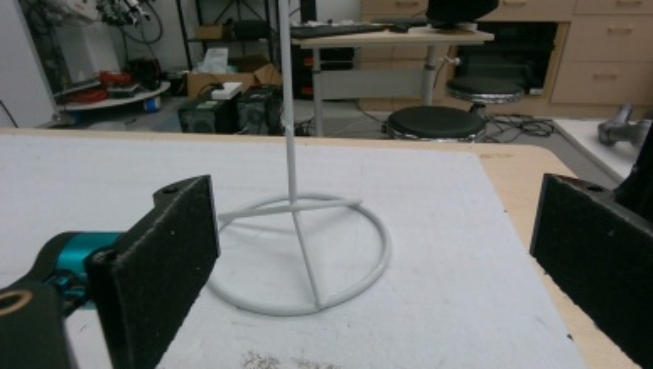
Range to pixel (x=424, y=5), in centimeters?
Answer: 229.7
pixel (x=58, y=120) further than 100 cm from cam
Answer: yes
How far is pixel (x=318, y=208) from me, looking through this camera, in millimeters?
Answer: 295
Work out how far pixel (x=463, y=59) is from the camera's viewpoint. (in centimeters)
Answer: 242.3
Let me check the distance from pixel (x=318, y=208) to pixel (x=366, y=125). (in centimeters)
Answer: 221.3
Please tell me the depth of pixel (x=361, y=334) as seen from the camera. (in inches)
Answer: 7.9
